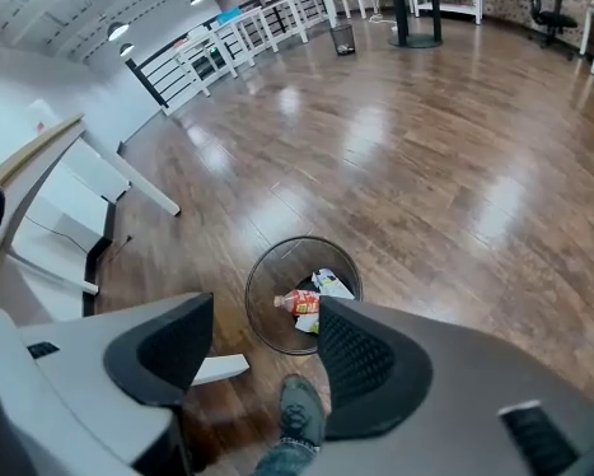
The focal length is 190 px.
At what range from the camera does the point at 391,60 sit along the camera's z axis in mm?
1105

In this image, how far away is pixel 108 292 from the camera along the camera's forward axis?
3.077 ft

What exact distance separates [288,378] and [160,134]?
292.5 centimetres

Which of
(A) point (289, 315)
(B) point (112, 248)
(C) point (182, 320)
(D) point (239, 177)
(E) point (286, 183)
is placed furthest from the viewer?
(B) point (112, 248)

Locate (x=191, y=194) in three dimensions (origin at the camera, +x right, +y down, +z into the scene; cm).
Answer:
(-66.2, -26.3, 107.5)

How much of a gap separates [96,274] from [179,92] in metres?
3.103

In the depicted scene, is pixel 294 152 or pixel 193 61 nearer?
pixel 294 152

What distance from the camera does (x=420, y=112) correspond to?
0.806 meters

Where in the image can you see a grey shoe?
(299, 409)

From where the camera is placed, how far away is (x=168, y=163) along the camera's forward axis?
141.2 cm

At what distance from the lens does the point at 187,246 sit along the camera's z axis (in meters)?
0.892

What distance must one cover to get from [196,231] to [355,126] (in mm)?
1004

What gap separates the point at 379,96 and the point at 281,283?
118.8cm

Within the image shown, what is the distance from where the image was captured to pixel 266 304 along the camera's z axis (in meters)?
0.667

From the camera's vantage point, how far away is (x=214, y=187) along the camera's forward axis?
1030mm

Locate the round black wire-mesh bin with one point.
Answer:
(265, 290)

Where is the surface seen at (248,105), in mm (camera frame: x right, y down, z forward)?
(-407, -1171, 1412)

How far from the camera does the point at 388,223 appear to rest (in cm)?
65.7

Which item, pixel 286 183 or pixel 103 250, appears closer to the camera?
pixel 286 183
